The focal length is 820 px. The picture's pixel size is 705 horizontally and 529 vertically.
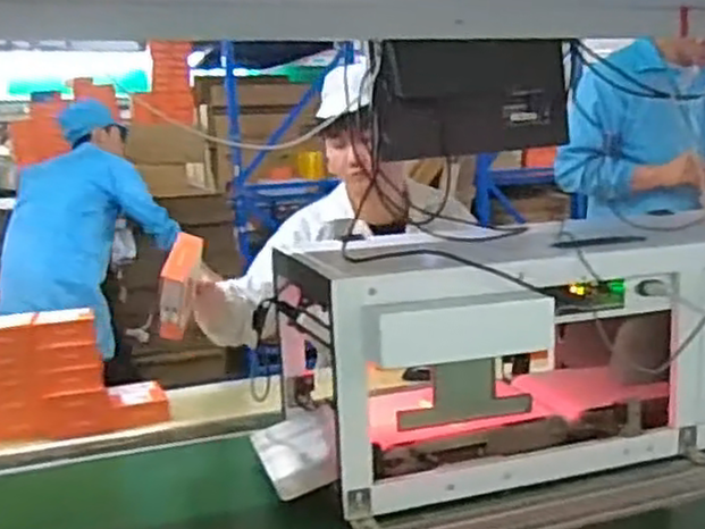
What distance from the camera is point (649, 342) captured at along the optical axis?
1165 millimetres

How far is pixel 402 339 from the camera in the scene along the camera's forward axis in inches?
37.31

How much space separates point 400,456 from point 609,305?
14.02 inches

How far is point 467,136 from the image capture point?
1.438 meters

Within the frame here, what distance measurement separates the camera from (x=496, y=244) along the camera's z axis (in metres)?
1.264

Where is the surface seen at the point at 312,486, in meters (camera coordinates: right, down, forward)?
(-0.053, 0.297, 1.096)

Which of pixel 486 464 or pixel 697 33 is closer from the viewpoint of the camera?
pixel 486 464

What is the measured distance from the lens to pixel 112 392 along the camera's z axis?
1516mm

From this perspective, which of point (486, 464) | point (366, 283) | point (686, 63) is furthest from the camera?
point (686, 63)

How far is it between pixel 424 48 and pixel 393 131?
0.144m

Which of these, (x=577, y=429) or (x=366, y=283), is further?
(x=577, y=429)

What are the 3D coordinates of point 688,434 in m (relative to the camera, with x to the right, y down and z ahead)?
(0.496, 0.251, 1.174)

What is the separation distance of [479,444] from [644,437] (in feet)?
0.793

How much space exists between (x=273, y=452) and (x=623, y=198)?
131.3 cm

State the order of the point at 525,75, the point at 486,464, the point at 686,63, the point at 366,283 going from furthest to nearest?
the point at 686,63 → the point at 525,75 → the point at 486,464 → the point at 366,283

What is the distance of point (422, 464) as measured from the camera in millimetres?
1124

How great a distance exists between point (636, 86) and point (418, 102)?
0.956 meters

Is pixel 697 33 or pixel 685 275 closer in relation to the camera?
pixel 685 275

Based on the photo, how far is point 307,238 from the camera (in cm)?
182.4

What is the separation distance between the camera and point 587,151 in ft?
6.974

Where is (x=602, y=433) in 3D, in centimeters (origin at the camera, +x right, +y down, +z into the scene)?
(37.2, 25.1, 119.5)

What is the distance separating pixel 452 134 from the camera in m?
1.414

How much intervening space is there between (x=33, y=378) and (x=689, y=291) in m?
1.095
